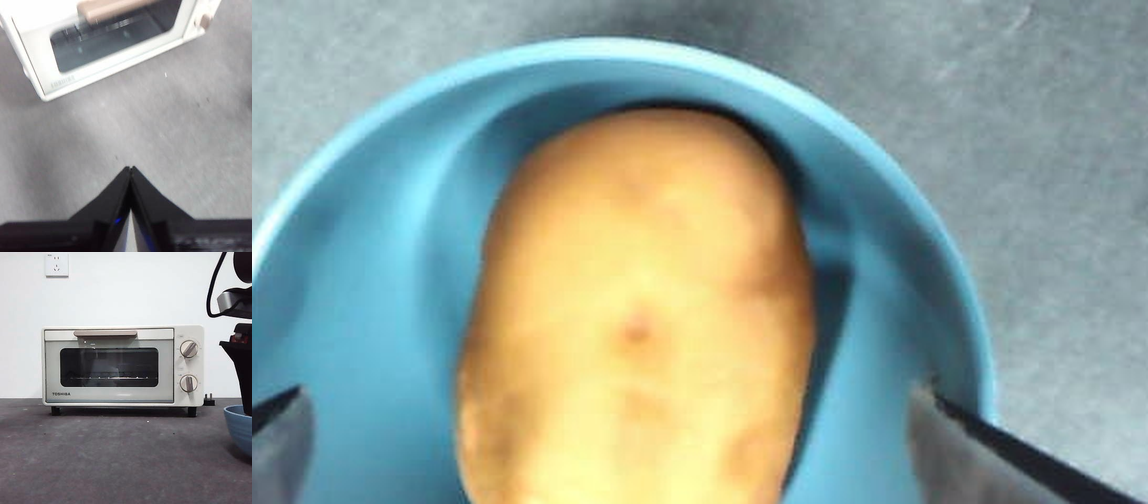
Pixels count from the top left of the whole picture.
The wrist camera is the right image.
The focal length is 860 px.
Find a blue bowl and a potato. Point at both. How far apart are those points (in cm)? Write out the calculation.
Blue bowl: at (360, 265), depth: about 15.4 cm
Potato: at (634, 360), depth: about 12.7 cm
Offset in the image plane: about 5.0 cm
Depth offset = 15.4 - 12.7 = 2.7 cm
Straight-line distance = sqrt(offset in the image plane^2 + depth offset^2) = sqrt(5.0^2 + 2.7^2) = 5.7 cm
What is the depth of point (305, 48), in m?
0.182
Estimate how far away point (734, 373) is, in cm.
12.9
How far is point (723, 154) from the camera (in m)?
0.133
